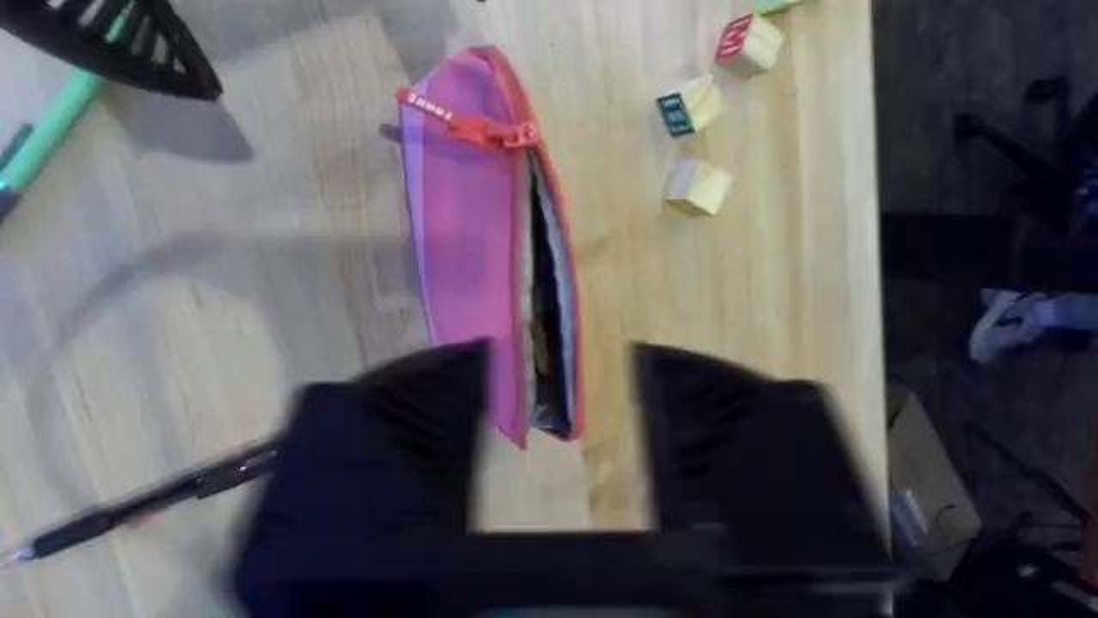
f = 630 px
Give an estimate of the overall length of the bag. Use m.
About 0.219 meters.
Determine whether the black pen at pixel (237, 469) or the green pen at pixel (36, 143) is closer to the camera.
The green pen.
